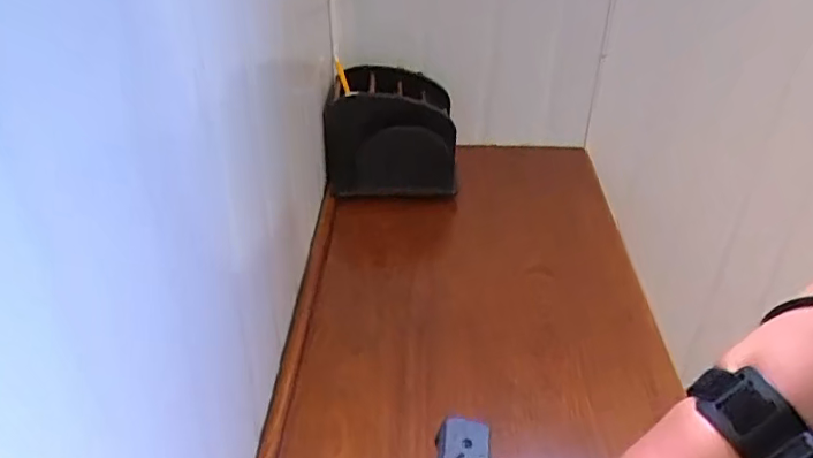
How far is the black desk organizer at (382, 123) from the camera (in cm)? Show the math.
Edges: (323, 131), (456, 131)
Actual span: about 18.5 cm
Apparent span = 456 - 323 = 133 px
Focal length: about 650 px
Distance from the camera = focal length * actual span / apparent span = 650 * 18.5 / 133 = 90.4 cm
